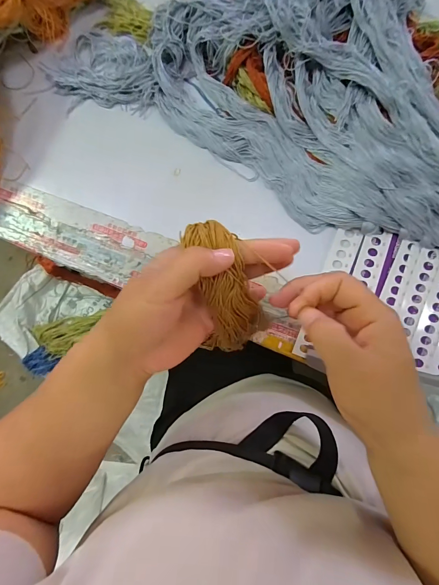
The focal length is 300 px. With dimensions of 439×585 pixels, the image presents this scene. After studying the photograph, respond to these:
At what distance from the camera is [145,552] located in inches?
6.75

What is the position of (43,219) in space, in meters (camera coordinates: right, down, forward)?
(-0.242, -0.100, 0.415)

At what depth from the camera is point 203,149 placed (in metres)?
0.390

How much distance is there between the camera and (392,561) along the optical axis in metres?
0.227

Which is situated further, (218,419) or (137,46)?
(137,46)

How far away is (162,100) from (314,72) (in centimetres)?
19.0

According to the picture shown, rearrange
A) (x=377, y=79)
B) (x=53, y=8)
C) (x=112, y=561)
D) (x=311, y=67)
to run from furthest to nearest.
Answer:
(x=53, y=8), (x=311, y=67), (x=377, y=79), (x=112, y=561)

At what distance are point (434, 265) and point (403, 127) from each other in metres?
0.158

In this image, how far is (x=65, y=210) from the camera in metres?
0.415

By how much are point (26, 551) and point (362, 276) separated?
0.385 metres

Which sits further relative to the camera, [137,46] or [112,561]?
[137,46]

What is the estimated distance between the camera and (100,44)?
1.368 ft

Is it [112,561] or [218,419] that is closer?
[112,561]

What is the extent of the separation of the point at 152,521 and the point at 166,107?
44.0 centimetres

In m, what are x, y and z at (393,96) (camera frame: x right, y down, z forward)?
(0.188, -0.211, 0.326)

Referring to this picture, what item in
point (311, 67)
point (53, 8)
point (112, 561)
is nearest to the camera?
point (112, 561)

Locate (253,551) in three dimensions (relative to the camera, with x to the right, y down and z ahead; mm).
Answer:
(20, 155, 182)

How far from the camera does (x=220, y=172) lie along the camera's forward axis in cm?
38.8

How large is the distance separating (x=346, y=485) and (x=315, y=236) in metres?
0.268

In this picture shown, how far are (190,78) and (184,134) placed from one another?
80 mm

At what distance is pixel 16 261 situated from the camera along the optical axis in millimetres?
1065

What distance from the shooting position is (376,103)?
13.17 inches

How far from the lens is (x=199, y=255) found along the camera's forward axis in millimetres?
191
